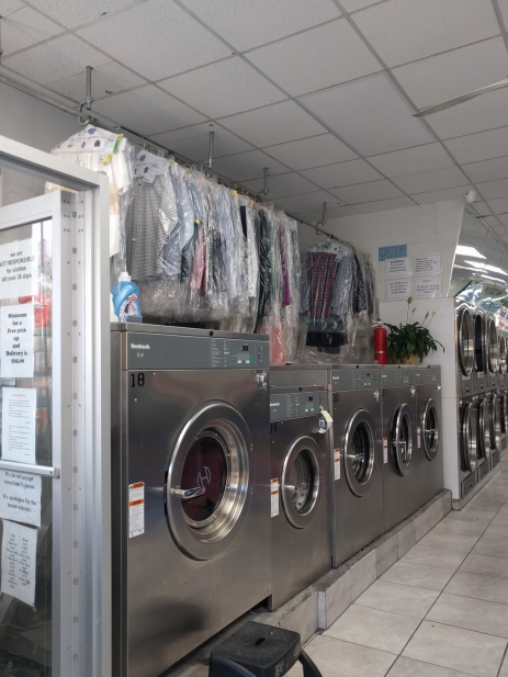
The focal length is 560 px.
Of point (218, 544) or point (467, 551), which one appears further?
point (467, 551)

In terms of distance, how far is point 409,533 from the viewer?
3.98 meters

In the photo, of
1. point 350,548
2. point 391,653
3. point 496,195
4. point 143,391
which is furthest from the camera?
point 496,195

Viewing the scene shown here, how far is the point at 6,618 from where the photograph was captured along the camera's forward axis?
5.83ft

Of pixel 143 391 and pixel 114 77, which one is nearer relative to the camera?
pixel 143 391

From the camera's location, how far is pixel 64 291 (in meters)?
1.63

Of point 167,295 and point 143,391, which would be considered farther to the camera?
point 167,295

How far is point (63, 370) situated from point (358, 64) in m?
2.19

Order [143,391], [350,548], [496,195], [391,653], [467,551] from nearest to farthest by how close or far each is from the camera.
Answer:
[143,391], [391,653], [350,548], [467,551], [496,195]

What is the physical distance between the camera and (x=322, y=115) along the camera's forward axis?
3.39 metres

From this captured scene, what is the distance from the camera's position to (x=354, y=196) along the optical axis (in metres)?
5.00

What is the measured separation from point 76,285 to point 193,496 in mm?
917

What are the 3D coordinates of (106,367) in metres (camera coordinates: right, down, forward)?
(-0.43, 0.08, 1.64)

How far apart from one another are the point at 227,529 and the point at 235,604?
31cm

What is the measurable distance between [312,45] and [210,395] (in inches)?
68.6

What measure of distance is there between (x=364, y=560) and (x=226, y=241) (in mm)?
2013

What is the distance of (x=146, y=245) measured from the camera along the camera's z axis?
2.79 metres

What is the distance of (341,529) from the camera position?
3.14 m

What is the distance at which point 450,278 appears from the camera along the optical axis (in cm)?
514

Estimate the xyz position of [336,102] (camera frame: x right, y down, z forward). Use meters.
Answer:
(0.47, -1.35, 3.23)

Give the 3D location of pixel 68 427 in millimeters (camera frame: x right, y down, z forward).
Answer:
(-539, 259, 1619)

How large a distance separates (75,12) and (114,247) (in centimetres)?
99

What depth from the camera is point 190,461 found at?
2.20 meters
